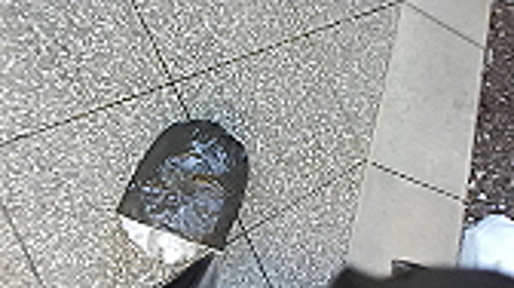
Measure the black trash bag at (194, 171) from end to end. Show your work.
Physical span: about 32.9 cm
Edge pixels: (169, 231), (215, 124)
Span in the image = sqrt((215 - 169)^2 + (231 - 124)^2) = 116 px
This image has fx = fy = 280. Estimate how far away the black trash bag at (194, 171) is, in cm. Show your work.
Depth = focal length * physical span / span in the image = 280 * 32.9 / 116 = 79.4 cm
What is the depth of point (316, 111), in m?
1.129
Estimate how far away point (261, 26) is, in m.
1.078
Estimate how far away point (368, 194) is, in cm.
118.3
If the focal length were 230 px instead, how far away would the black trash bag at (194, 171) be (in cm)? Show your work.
Depth = focal length * physical span / span in the image = 230 * 32.9 / 116 = 65.2 cm
